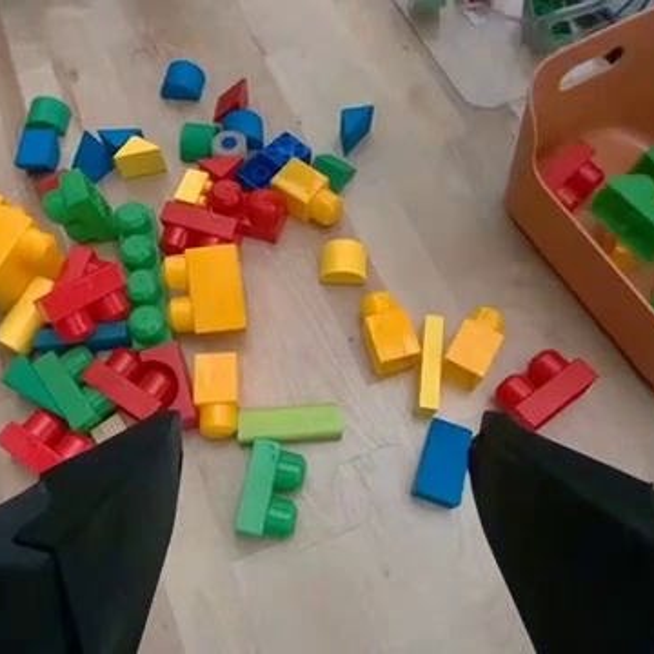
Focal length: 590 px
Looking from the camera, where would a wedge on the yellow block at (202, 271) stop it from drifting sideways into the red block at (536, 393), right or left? Right.
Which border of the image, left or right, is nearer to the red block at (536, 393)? Right.
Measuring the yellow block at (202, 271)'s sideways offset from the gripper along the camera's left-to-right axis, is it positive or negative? Negative.
